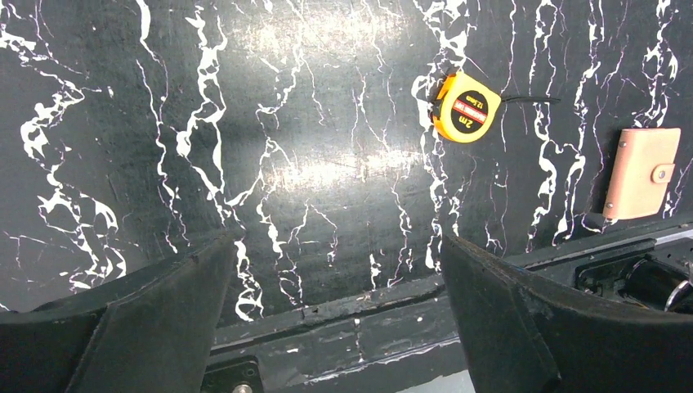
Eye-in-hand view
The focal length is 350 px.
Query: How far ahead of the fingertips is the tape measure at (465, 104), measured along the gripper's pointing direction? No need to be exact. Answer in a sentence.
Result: Measured along the approach axis, the fingertips are short of the tape measure at (465, 104) by 0.19 m.
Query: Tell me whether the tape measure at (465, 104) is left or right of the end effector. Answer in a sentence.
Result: The lateral correction needed for the tape measure at (465, 104) is to the right.
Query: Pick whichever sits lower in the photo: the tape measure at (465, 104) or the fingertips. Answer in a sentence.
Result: In the photo, the fingertips appear lower than the tape measure at (465, 104).
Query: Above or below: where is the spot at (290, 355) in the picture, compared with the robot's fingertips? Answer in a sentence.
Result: In the picture, the spot at (290, 355) is below the robot's fingertips.
